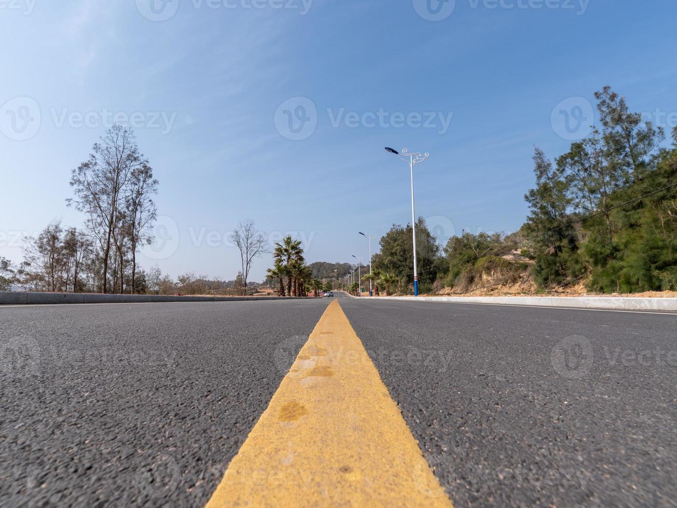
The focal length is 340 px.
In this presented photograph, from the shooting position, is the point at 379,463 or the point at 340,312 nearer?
the point at 379,463

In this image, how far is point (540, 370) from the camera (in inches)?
71.0

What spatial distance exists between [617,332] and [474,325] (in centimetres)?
136

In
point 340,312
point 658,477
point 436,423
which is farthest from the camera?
point 340,312

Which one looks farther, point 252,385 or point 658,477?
point 252,385

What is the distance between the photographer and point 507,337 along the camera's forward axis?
3.08m

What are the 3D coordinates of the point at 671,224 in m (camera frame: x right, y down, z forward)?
(16.45, -1.46, 17.00)

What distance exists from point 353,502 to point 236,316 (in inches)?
187

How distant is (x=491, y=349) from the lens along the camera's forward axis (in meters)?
2.45

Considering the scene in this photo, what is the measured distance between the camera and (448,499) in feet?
2.10

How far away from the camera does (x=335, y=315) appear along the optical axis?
6.35m

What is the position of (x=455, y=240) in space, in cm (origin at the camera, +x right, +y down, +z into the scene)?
(1477, -168, 4280)

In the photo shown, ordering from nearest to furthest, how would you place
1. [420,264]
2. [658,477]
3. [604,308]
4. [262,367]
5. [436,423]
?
1. [658,477]
2. [436,423]
3. [262,367]
4. [604,308]
5. [420,264]

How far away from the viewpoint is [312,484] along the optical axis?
682 millimetres

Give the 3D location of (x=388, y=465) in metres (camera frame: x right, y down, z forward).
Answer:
(0.11, 0.48, 0.76)

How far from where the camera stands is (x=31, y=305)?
26.7 ft

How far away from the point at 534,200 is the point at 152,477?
101 feet

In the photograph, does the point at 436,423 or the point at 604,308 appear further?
the point at 604,308

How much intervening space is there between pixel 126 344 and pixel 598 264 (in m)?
25.9

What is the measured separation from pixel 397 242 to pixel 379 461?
183ft

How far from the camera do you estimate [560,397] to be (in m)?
1.35

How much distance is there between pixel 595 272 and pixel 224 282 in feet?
123

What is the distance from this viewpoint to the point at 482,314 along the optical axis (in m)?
6.20
